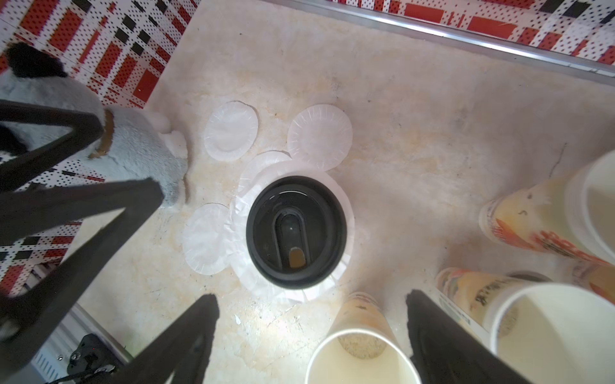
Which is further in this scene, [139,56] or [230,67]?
[139,56]

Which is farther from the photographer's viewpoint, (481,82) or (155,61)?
(155,61)

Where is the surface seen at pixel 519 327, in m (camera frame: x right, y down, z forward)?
(0.223, 0.138, 0.228)

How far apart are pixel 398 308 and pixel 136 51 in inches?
28.31

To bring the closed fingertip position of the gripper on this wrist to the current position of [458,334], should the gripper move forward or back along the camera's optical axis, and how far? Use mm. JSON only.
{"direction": "back", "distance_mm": 27}

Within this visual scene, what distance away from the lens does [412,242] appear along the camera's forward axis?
1.075 feet

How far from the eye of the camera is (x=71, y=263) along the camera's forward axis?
0.309 ft

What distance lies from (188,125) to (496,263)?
0.584m

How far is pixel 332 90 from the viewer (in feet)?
1.314

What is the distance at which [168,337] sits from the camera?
0.068 meters

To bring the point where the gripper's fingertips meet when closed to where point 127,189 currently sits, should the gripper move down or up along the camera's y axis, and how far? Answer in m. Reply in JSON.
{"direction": "up", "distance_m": 0.050}

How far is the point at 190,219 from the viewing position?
41.3 centimetres

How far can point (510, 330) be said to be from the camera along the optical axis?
235 millimetres

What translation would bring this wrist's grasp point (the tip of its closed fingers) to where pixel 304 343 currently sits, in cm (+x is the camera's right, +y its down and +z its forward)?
(-0.9, 17.4, 23.9)

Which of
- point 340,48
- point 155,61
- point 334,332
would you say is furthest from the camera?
point 155,61

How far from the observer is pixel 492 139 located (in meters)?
0.329

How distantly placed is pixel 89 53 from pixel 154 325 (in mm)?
505

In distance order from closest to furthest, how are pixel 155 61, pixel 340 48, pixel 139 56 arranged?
pixel 340 48 < pixel 139 56 < pixel 155 61

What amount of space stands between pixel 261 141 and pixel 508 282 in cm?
38.0

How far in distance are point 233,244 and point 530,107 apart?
457mm

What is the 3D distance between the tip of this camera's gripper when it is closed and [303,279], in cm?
8.0

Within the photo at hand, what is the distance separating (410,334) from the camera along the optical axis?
9.6 cm

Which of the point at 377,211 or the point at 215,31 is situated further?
the point at 215,31

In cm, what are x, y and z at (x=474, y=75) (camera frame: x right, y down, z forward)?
(27.1, -17.3, 35.2)

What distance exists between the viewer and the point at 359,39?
1.335 feet

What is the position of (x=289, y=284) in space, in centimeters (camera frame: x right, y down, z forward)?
(-1.6, 7.0, 16.9)

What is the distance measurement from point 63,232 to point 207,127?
1.378 feet
